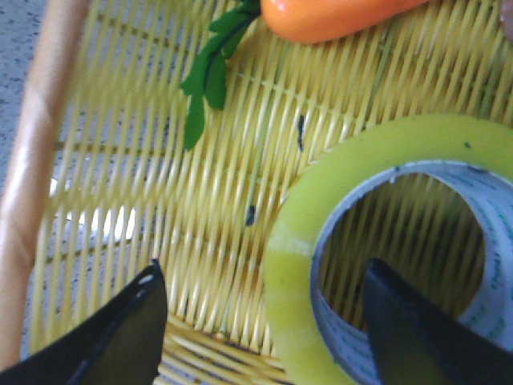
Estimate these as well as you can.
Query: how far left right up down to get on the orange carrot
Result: right by 0.7 in, up by 3.0 in
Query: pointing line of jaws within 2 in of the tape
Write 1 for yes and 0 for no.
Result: 0
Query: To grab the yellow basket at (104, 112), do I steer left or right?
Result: left
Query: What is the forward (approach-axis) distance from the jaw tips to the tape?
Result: approx. 0.9 in
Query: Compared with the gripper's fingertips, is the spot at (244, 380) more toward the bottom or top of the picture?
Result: bottom
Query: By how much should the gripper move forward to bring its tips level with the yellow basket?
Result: approx. 1.9 in
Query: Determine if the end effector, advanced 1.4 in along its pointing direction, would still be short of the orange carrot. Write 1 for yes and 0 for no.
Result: 1
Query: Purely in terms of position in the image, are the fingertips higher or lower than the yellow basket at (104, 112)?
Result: lower
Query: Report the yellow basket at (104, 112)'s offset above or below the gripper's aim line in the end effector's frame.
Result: up by 1.8 in
